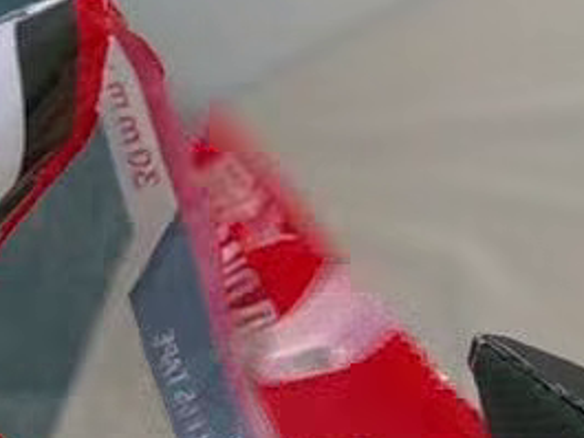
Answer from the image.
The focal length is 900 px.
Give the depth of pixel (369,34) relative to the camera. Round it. That's 33 in.
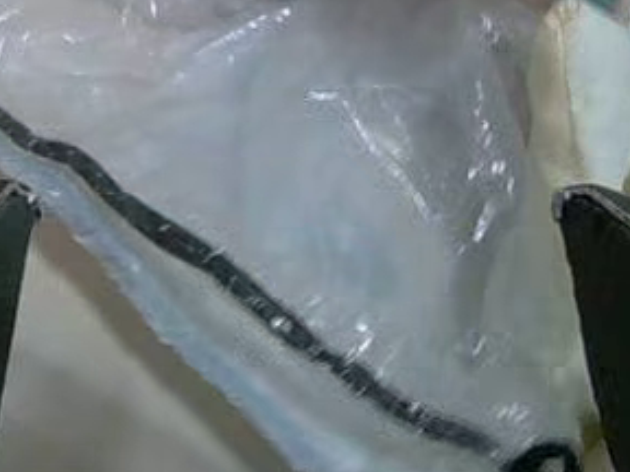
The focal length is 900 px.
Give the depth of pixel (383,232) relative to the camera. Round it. That's 14 in.
